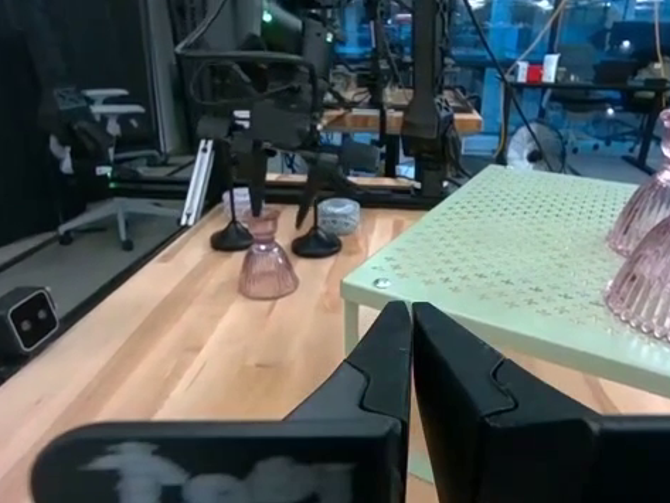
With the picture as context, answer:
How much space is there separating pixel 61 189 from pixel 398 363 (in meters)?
3.38

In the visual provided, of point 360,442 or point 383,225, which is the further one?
point 383,225

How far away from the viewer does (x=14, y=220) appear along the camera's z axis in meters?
2.73

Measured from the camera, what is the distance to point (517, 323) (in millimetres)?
222

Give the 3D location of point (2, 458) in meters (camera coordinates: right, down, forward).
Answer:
(-0.226, 0.141, 0.335)

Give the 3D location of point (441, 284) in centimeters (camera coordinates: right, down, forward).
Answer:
(6.1, 1.9, 26.2)

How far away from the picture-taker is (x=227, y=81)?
479mm

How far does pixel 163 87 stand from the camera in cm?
326.5

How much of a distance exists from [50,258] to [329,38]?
263.5cm

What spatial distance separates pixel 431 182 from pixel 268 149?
0.35m

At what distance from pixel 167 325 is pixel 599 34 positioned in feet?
14.52

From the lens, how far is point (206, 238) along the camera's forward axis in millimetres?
678

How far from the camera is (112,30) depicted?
3.12m

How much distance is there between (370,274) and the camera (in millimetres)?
276

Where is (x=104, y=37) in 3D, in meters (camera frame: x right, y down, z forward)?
(-1.468, -1.368, 3.077)

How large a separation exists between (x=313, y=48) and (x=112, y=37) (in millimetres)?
3244

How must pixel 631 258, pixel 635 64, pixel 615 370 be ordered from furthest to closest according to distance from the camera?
pixel 635 64 → pixel 631 258 → pixel 615 370

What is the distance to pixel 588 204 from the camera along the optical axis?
1.262 ft

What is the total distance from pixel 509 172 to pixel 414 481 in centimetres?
32.3

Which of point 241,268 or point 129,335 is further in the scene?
point 241,268

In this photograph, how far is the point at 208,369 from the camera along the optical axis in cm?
41.4

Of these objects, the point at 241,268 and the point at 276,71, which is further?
the point at 241,268

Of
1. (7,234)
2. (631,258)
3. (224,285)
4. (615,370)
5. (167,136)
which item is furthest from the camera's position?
(167,136)
